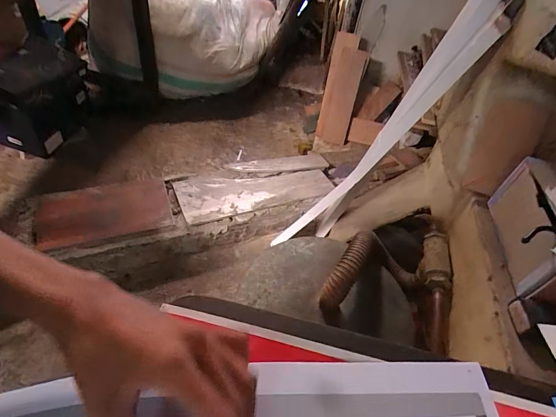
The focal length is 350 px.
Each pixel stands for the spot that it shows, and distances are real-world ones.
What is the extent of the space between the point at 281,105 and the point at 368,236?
58.06 inches

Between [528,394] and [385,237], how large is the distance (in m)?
1.089

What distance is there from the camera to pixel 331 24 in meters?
2.040

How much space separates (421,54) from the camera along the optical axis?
5.361 ft

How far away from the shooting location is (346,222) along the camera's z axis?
127.7cm

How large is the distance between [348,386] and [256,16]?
5.577 ft

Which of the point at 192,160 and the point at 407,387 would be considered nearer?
the point at 407,387

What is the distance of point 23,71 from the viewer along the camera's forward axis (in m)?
1.262

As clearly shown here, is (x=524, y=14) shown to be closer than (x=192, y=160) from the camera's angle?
Yes

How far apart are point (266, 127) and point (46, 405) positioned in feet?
5.395

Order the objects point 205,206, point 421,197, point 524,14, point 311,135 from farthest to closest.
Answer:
point 311,135 > point 205,206 > point 421,197 > point 524,14

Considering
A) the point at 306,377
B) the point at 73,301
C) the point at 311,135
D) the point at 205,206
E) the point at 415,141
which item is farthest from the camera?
the point at 311,135

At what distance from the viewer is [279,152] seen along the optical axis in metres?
1.798

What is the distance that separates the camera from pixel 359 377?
27.8cm

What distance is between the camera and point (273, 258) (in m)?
0.844

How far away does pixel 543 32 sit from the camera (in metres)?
0.551

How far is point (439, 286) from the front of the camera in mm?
725

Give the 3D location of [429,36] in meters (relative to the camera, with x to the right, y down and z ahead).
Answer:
(0.693, -0.788, 1.596)

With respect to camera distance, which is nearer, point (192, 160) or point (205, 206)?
point (205, 206)

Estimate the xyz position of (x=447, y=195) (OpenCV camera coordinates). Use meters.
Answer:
(0.494, -0.037, 1.019)

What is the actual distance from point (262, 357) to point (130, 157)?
5.013 ft

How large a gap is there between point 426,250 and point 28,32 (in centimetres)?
186.4

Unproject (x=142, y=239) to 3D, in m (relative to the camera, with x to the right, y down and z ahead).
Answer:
(-0.445, 0.104, 1.148)
